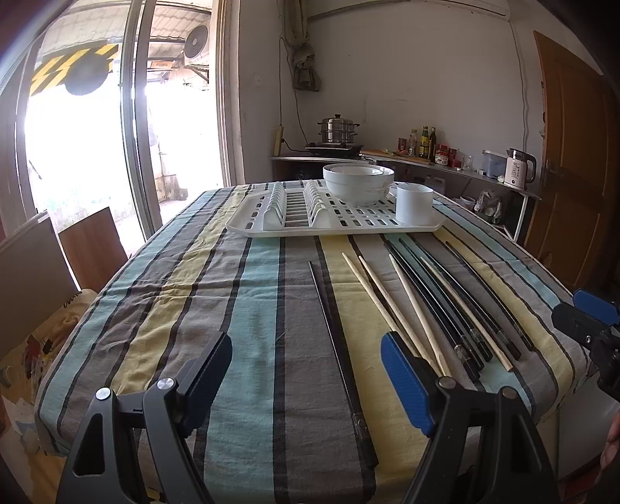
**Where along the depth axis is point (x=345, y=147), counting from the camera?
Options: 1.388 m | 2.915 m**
1.388 m

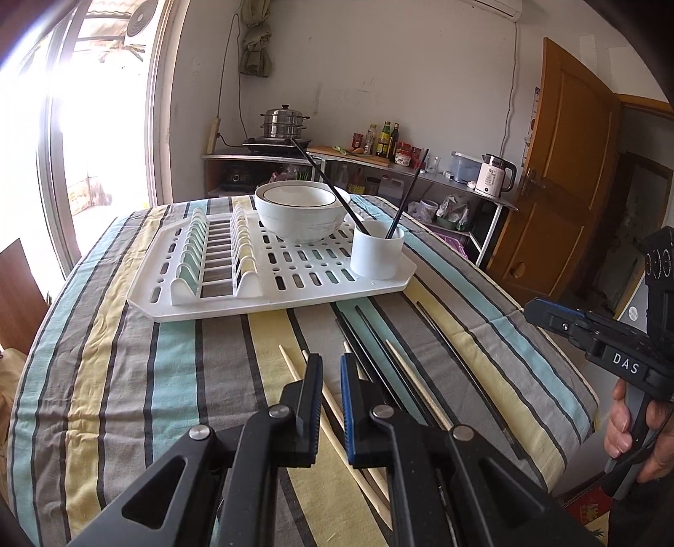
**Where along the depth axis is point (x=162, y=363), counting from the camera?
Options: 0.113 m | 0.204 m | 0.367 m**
0.204 m

